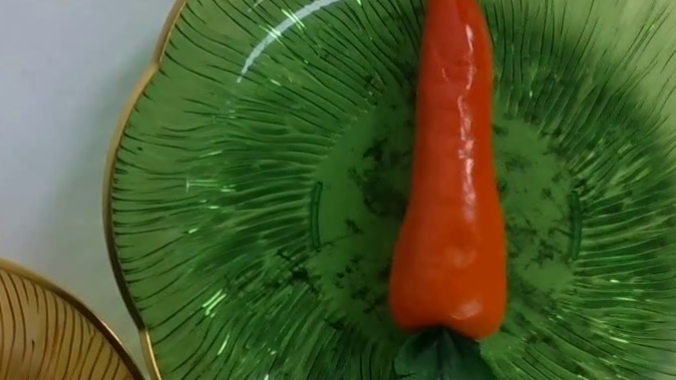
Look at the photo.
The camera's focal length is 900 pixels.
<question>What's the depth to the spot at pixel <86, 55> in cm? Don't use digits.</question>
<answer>thirty-four centimetres</answer>
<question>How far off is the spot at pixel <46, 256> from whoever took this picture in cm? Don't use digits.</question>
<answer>thirty-three centimetres</answer>
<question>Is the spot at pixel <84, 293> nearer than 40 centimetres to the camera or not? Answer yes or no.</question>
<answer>yes</answer>
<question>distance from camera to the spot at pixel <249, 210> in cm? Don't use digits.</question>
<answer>thirty-three centimetres</answer>
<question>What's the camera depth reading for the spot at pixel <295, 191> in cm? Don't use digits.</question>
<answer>thirty-four centimetres</answer>
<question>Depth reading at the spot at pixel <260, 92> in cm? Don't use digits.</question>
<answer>thirty-four centimetres</answer>
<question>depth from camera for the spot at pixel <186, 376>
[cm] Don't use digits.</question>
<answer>thirty centimetres</answer>
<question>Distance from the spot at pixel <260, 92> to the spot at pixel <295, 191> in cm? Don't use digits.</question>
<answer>four centimetres</answer>
